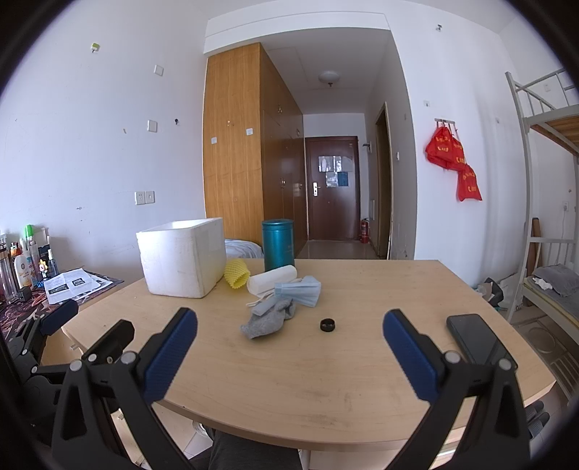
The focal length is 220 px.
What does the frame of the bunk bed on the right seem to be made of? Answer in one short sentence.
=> It seems to be made of metal.
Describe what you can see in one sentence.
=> A table holding a few items, including a white box, a cylinder and a face mask, stands in a white-walled room with a tall cabinet, a door and a metal bunk bed.
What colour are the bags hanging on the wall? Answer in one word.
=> Red
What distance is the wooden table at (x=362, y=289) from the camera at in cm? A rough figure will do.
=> ~47 cm.
